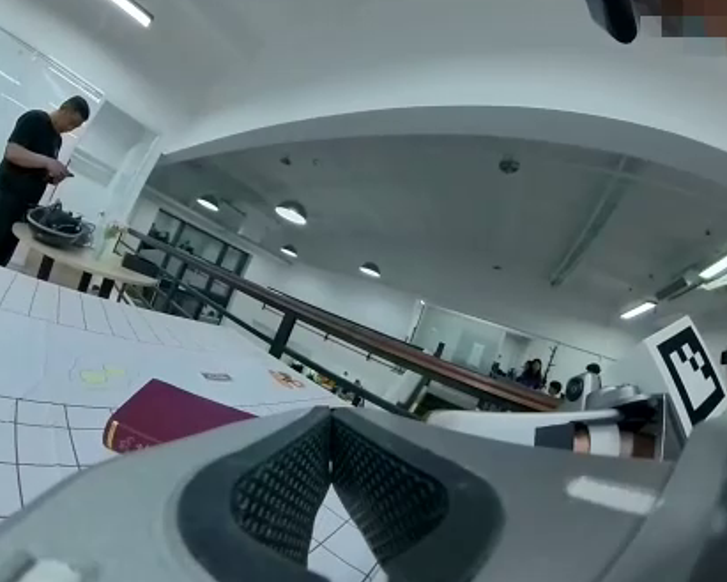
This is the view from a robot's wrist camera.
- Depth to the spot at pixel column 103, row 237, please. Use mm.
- 1098 millimeters.
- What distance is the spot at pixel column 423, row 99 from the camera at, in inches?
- 48.7 inches.
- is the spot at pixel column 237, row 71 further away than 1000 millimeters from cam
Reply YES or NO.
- YES.
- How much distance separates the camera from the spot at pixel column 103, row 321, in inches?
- 19.5 inches.
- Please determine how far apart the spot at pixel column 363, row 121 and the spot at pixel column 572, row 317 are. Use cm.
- 554.4 centimeters.
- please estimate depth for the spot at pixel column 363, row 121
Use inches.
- 57.0 inches.
